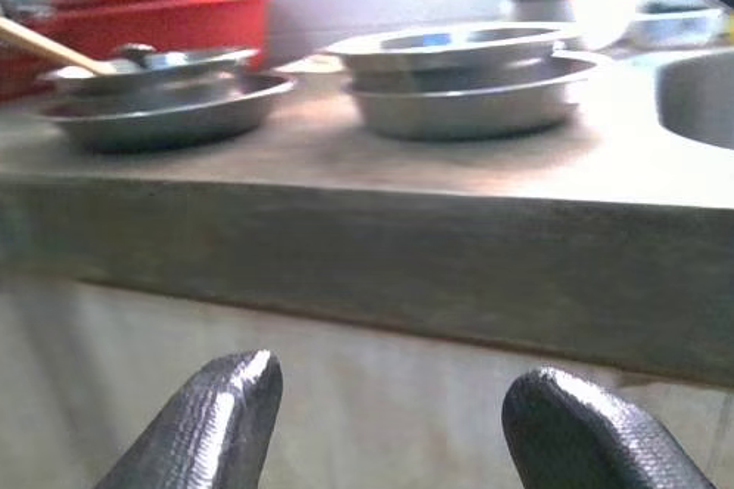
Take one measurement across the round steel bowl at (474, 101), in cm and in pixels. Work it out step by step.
Physical size ≈ 12.2 cm
Opposite edges: (363, 118), (571, 88)
Apparent size = √((571 - 363)² + (118 - 88)²) = 210 px
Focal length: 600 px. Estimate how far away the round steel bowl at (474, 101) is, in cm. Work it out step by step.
Depth = focal length × physical size / apparent size = 600 × 12.2 / 210 = 34.9 cm
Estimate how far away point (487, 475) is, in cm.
37.6
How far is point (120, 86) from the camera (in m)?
0.392
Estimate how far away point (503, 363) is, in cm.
32.6
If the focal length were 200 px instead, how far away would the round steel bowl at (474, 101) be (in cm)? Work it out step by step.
Depth = focal length × physical size / apparent size = 200 × 12.2 / 210 = 11.6 cm
